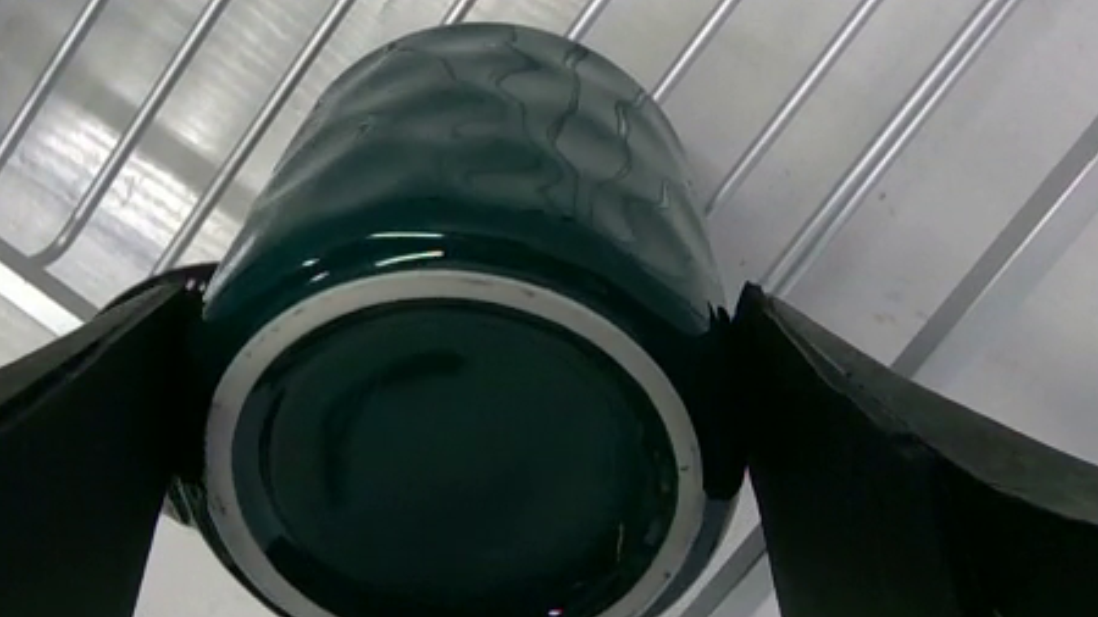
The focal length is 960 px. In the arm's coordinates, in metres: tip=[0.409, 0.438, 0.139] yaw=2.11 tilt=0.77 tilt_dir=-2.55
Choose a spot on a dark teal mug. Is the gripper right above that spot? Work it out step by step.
Dark teal mug: pixel (472, 459)
Spot straight below the gripper: (460, 311)
Gap right in the picture ~ 0.004 m
Gap up in the picture ~ -0.014 m
Picture right, in the arm's axes = (cos(yaw), sin(yaw)) = (cos(2.11), sin(2.11)) = (-0.513, 0.858)
Picture up, in the arm's axes = (-sin(yaw), cos(yaw)) = (-0.858, -0.513)
Move = gap right * picture right + gap up * picture up = 0.004 * (-0.513, 0.858) + (-0.014) * (-0.858, -0.513) = (0.010, 0.011) m
Target = tip + move = (0.409, 0.438) + (0.010, 0.011) = (0.419, 0.449) m
Length of the move = sqrt(0.010**2 + 0.011**2) = 0.015 m
Lined up (within 0.02 m)? 0.015 < 0.02, so yes
